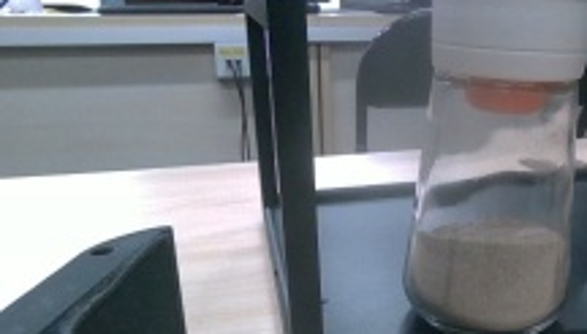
Seen from the camera, which is farther off, the spot at column 362, row 310 or the spot at column 205, row 256? Reply in plain English. -> I'd go with the spot at column 205, row 256.
What's the length of the vector from the spot at column 332, row 202 to the spot at column 66, row 169 in cm? Reply in plain English. -> My estimate is 138.5 centimeters.
Along the viewing direction, how far away is the spot at column 289, row 256 in cm? Reply in plain English. -> I'd estimate 20.6 centimeters.
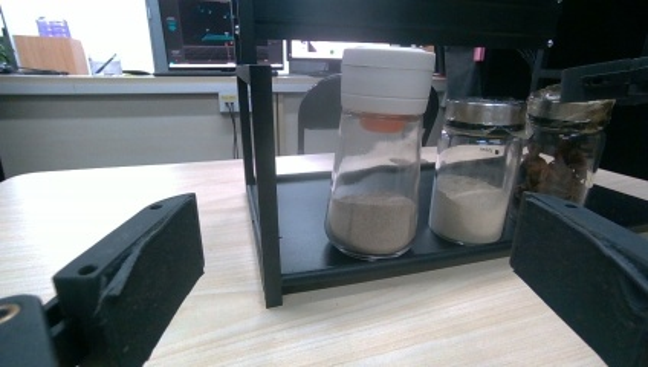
Seen from the camera, which is farther off, the spot at column 303, row 254 or the spot at column 494, row 66? Reply in plain English. -> I'd go with the spot at column 494, row 66.
What's the length of the vector from the spot at column 480, row 168 to the spot at column 388, row 300 in cm? Reply in plain English. -> My estimate is 12.5 centimeters.
Along the viewing direction, how far away is the spot at column 388, row 300 in cm? Reply in plain English. -> I'd estimate 23.2 centimeters.
